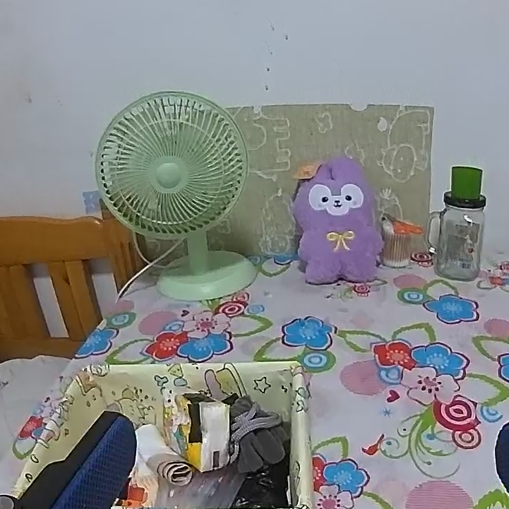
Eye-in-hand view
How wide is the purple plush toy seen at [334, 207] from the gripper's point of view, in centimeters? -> 12.7
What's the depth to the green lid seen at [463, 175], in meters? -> 0.656
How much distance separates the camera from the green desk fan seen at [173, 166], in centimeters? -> 54.2
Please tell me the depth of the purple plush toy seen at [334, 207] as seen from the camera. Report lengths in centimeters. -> 71.0
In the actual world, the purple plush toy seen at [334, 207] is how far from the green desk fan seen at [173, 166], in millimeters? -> 279
